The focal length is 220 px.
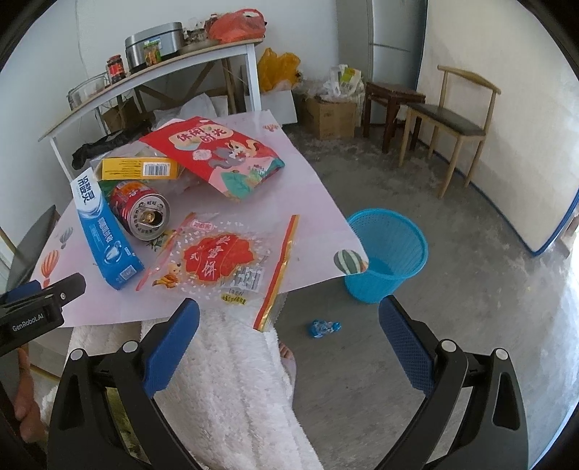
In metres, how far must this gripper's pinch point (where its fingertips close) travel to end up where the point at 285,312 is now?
0.571

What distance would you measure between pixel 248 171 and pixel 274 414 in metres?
0.275

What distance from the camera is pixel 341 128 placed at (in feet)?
4.610

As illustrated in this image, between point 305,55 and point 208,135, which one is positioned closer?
point 208,135

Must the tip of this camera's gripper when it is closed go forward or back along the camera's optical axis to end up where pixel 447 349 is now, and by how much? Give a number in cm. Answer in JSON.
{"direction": "back", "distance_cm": 7.1}

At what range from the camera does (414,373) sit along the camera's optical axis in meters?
0.064

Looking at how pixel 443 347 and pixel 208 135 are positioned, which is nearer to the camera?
pixel 443 347

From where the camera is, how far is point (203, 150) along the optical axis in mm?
263

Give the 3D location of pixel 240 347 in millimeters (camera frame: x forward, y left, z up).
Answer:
(188, 45, -103)

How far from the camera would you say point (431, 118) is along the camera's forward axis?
809mm

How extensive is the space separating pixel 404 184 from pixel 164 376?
4.147ft

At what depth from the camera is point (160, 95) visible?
125.8 cm

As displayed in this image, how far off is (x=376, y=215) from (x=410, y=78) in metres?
1.594

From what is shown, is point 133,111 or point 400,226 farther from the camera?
point 133,111

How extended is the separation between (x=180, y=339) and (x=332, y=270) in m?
0.147

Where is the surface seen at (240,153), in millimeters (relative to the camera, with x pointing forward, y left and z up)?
(287, 66, 119)

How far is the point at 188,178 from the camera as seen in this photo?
298 millimetres

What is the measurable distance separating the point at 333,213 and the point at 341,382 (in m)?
0.502

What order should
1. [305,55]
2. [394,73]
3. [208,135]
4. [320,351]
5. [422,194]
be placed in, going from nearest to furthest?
[208,135] < [320,351] < [422,194] < [394,73] < [305,55]

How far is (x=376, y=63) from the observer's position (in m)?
1.193

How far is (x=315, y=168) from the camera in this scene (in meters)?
1.202

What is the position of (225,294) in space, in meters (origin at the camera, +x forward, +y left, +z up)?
(0.174, 0.051, -0.046)

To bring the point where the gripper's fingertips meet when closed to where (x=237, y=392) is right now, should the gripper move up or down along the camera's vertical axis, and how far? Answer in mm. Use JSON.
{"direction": "down", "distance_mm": 100}

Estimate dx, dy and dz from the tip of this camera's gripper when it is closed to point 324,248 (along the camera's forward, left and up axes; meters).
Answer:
(0.089, -0.035, 0.027)

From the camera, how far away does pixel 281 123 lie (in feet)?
5.080

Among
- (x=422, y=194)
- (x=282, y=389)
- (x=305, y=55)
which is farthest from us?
(x=305, y=55)

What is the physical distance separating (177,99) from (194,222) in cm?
195.7
